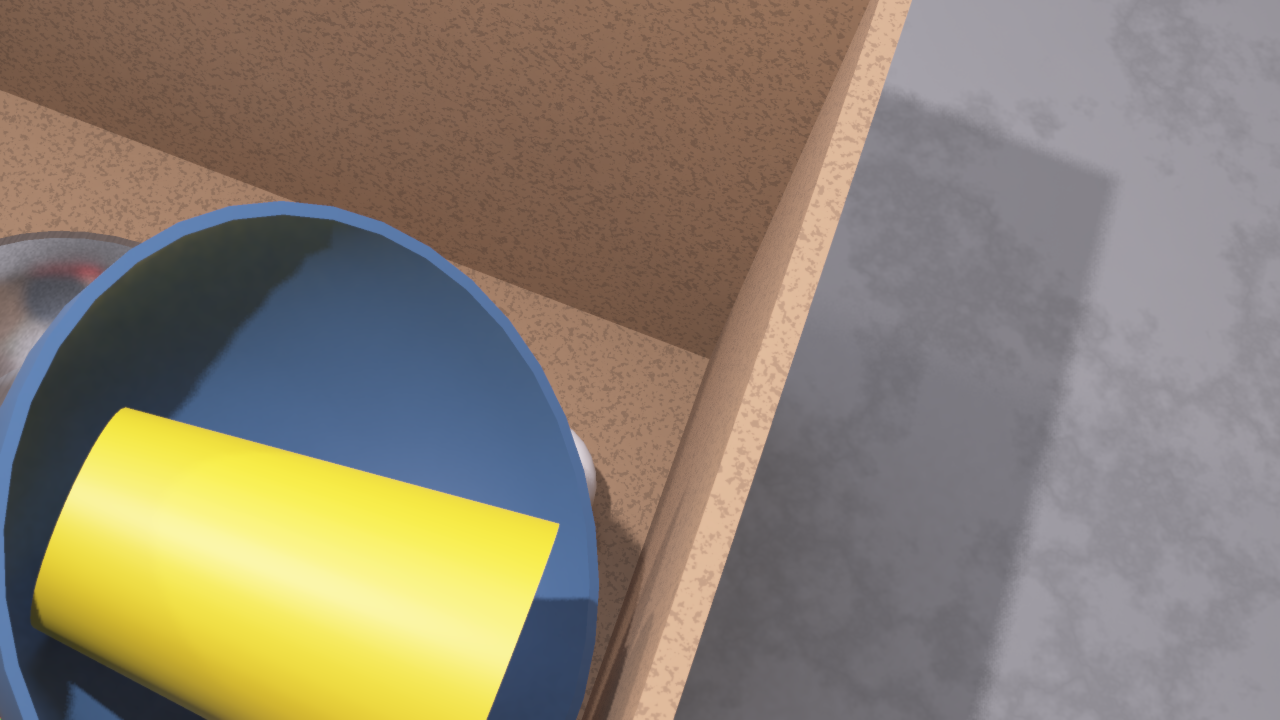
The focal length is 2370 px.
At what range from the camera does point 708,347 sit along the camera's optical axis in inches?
29.08

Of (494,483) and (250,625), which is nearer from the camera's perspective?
(250,625)

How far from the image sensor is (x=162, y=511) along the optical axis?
1.569 feet

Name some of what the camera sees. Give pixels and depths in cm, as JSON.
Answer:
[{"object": "cup", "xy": [284, 580], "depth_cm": 47.5}]

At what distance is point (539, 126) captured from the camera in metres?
0.67

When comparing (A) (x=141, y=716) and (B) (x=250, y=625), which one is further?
(A) (x=141, y=716)

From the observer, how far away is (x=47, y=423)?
0.51 metres

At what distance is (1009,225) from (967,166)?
2.6 cm

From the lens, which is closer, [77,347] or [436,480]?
[77,347]

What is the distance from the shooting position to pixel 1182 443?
76.6 cm

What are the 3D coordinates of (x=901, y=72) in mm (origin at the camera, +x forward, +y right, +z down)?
(818, 90, -99)

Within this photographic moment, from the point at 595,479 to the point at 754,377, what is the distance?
0.20 metres

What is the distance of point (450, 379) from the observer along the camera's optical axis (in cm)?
56.4

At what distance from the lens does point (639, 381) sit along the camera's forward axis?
0.73 m

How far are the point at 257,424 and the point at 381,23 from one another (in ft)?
0.48

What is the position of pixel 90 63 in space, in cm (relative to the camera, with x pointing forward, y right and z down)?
(71.4, -16.6, -8.9)

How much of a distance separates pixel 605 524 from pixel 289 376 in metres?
0.17

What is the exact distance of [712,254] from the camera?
0.70 meters
